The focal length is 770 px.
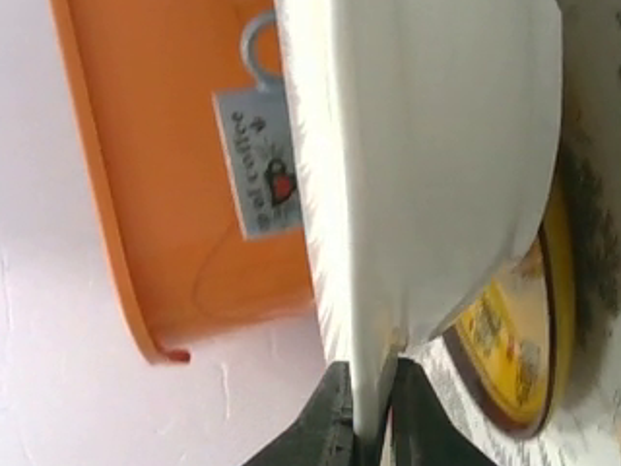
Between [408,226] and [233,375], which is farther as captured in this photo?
[233,375]

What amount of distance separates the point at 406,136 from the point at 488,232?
2.6 centimetres

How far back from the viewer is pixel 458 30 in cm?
11.1

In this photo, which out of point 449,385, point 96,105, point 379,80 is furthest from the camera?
point 96,105

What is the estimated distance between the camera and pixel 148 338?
0.477 m

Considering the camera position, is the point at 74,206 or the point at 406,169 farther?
the point at 74,206

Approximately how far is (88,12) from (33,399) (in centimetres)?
41.9

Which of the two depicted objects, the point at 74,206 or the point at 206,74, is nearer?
the point at 206,74

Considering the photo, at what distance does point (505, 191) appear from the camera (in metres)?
0.125

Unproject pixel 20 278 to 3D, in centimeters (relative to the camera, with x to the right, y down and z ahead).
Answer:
(-28.0, 4.6, 76.8)

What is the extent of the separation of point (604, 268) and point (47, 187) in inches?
26.74

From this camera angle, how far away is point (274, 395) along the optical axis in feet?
2.496

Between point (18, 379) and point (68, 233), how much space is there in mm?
148

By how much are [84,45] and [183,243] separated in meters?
0.132

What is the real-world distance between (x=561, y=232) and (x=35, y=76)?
71.1 centimetres

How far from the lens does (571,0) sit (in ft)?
0.597

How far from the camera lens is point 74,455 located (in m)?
0.744

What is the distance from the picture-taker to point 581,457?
0.780 feet

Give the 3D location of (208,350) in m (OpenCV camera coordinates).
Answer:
(-0.100, 0.117, 0.765)

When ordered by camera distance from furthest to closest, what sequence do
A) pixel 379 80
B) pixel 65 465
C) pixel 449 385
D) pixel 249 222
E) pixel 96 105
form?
pixel 65 465 > pixel 96 105 > pixel 449 385 > pixel 249 222 > pixel 379 80

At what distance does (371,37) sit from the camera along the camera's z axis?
0.106m

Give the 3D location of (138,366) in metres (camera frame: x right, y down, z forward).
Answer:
(-0.167, 0.131, 0.760)

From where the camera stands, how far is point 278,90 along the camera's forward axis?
0.348m
